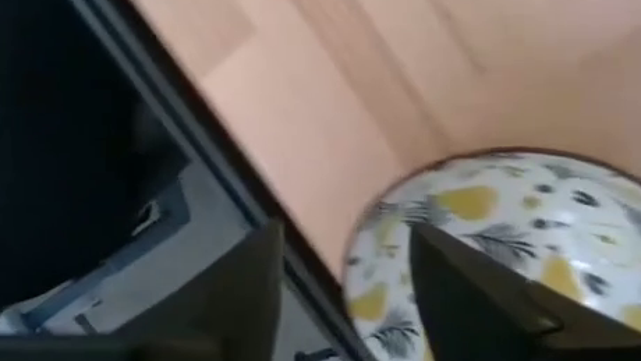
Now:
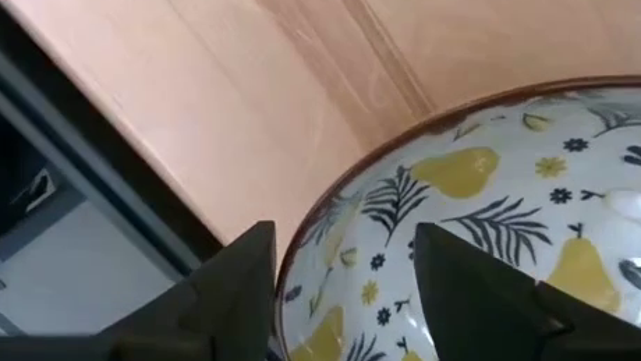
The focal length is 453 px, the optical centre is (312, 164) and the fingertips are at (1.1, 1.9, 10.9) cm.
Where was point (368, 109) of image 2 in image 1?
[403, 133]
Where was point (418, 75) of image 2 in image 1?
[439, 122]
